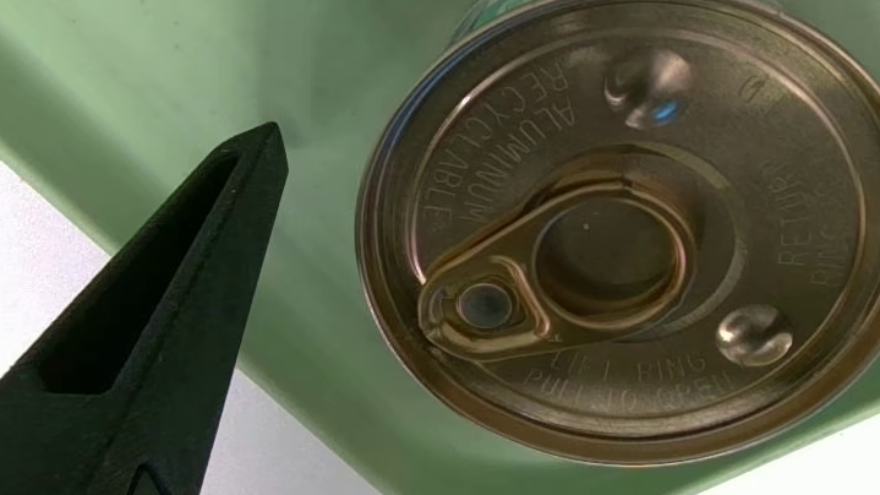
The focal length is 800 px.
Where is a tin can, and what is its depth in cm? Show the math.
Position in the image: (639, 235)
Endpoints: (434, 392), (834, 44)
Size in pixels = √((834 − 434)² + (392 − 44)²) = 530 px
Physical size ≈ 6.4 cm
Distance = focal length × physical size ÷ size in pixels = 800 × 6.4 ÷ 530 = 9.7 cm
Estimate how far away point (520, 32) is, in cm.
8.6
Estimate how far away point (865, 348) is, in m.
0.10
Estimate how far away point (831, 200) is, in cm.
9.3
